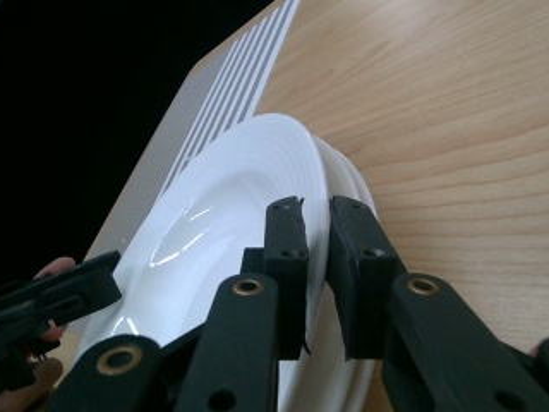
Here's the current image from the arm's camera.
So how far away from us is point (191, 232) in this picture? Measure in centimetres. 23.7 cm.
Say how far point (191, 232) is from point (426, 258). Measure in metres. 0.143 m.
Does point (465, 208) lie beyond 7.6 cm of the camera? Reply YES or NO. YES.
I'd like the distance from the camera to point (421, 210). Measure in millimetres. 166 mm.
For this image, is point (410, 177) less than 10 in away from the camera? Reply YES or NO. YES.
